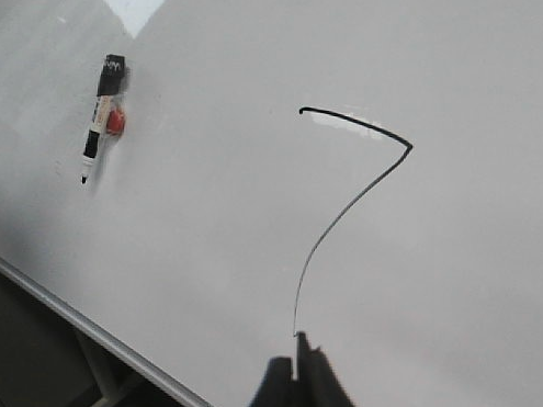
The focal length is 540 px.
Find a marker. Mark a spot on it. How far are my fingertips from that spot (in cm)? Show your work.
Where the fingertips would meet: at (304, 396), depth ≈ 11.7 cm
Marker: at (114, 64), depth ≈ 56.1 cm
Ahead = object depth - fingertip depth = 56.1 - 11.7 = 44.4 cm
Right of the fingertips ≈ -18.4 cm
Down from the fingertips ≈ -22.2 cm
Distance = sqrt(ahead^2 + right^2 + down^2) = sqrt(44.4^2 + (-18.4)^2 + (-22.2)^2) = 52.9 cm
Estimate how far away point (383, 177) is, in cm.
42.4
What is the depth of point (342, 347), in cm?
44.2
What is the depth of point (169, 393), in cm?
54.9
